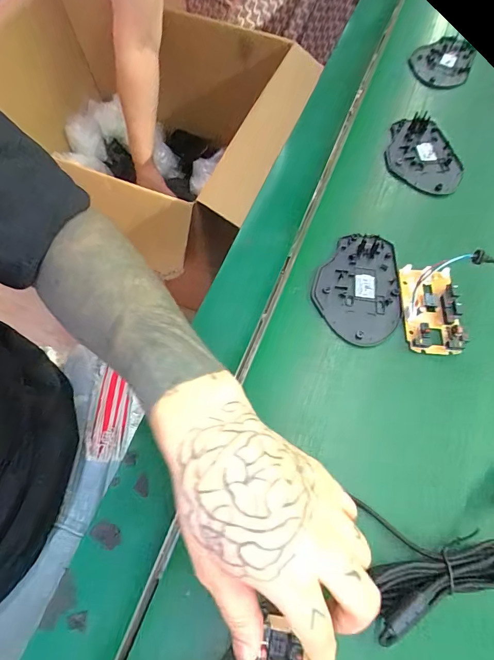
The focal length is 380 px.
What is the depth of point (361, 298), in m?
0.330
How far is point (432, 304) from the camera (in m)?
0.312
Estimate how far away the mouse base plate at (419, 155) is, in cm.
40.8
